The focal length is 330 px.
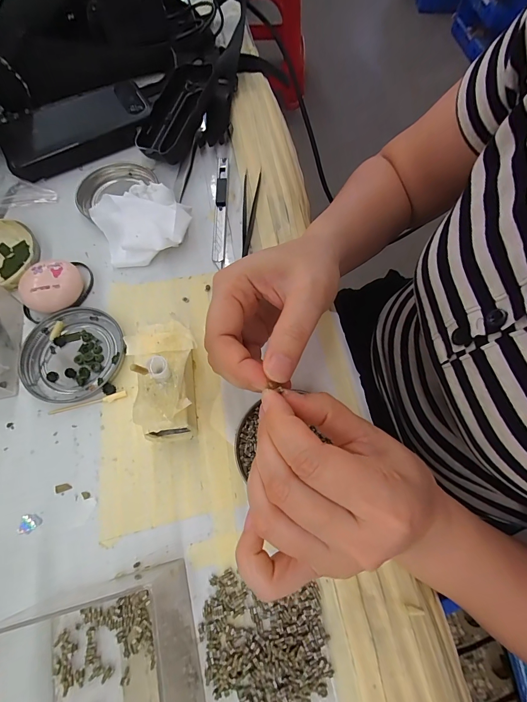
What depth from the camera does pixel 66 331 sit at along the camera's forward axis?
276 mm

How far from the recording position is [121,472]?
0.235m

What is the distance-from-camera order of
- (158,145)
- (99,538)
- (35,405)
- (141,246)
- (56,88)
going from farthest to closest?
(56,88)
(158,145)
(141,246)
(35,405)
(99,538)

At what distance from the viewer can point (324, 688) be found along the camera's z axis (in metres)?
0.188

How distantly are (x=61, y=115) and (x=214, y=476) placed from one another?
0.394m

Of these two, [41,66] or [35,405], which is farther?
[41,66]

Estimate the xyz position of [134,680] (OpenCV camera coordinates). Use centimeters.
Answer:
(-7.5, 19.1, 19.0)

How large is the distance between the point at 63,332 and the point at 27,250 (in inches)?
3.98

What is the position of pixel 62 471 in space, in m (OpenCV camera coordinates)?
(-0.144, 0.086, 0.236)

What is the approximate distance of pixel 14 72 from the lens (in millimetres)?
352

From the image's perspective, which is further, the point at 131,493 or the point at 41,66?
the point at 41,66

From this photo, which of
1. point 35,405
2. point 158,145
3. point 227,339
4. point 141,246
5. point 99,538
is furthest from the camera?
point 158,145

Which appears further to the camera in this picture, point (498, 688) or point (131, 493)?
point (498, 688)

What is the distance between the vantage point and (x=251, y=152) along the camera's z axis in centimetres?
34.1

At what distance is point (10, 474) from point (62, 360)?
89 millimetres

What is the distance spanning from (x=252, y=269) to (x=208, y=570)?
19.2 centimetres

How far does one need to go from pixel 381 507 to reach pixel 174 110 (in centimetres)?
41.6

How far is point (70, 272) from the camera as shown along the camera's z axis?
0.276 m

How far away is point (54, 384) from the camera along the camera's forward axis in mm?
259

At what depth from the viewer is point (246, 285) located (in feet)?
0.628

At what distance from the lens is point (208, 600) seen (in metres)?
0.205

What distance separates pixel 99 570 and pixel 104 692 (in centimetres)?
6.1

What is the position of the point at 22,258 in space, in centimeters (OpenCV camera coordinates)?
(-22.5, -8.6, 30.8)
